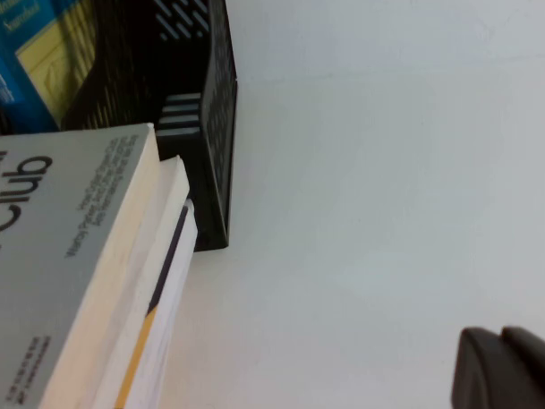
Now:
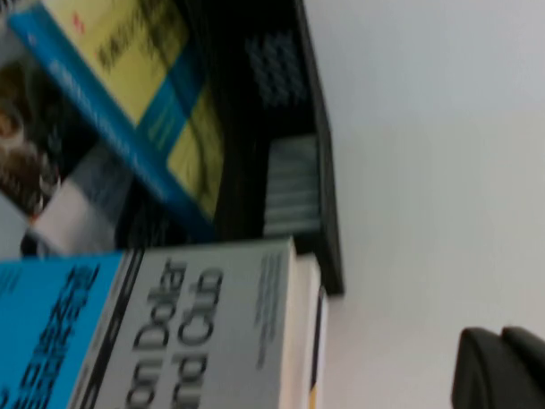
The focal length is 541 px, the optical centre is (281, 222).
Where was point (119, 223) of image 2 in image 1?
out of view
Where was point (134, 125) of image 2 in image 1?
out of view
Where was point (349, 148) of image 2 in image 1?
[258, 102]
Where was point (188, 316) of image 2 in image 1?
out of view
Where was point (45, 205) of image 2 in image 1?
out of view
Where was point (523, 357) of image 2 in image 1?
on the gripper
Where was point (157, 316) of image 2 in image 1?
out of view
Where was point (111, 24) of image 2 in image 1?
out of view
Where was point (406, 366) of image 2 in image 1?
[294, 314]
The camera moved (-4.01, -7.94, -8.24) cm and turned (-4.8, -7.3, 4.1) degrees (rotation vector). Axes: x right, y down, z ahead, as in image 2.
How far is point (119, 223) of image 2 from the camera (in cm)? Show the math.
In image 1: out of view, so can't triangulate
Depth by eye ~ 43.3 cm
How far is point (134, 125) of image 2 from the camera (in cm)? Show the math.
In image 1: out of view, so can't triangulate
Depth by eye ~ 41.6 cm
